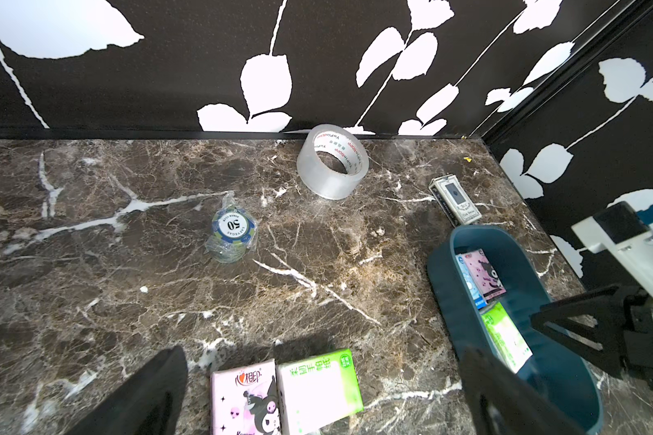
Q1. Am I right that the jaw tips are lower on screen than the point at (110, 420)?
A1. No.

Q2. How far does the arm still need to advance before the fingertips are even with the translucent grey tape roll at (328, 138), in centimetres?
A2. Roughly 36.0 cm.

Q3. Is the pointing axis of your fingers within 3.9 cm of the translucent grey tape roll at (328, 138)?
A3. yes

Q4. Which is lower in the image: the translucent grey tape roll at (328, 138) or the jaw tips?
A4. The jaw tips.

